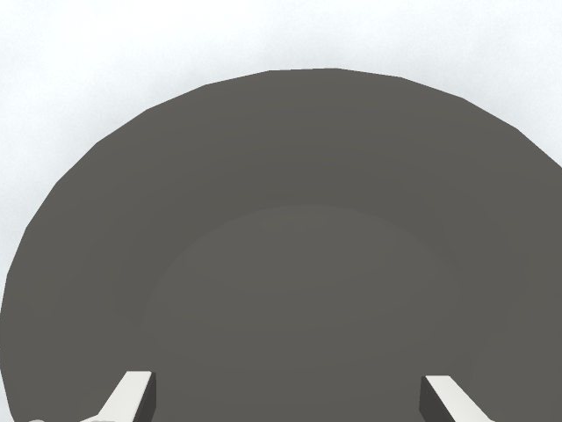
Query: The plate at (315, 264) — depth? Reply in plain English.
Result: The plate at (315, 264) is at a depth of 233 millimetres.
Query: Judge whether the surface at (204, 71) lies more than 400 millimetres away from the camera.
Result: No
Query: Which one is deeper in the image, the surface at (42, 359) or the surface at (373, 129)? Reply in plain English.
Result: Of the surface at (373, 129) and the surface at (42, 359), the one with the larger depth is the surface at (42, 359).
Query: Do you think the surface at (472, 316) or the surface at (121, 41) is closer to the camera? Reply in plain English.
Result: Out of the surface at (472, 316) and the surface at (121, 41), closest to the camera is the surface at (121, 41).
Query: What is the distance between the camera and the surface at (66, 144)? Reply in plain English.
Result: The surface at (66, 144) appears at a camera distance of 220 millimetres.
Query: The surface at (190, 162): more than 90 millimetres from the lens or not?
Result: Yes
